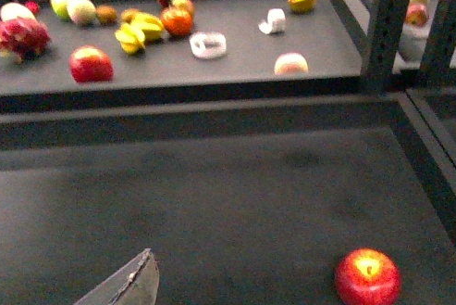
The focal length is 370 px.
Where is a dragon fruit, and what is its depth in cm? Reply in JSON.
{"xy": [19, 36], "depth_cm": 94.3}
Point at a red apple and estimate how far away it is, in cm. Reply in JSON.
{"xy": [367, 275], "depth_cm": 44.9}
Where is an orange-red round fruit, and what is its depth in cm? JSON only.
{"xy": [178, 22], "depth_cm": 106.5}
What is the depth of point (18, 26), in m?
0.951
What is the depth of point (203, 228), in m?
0.581
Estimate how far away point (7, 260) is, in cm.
54.2
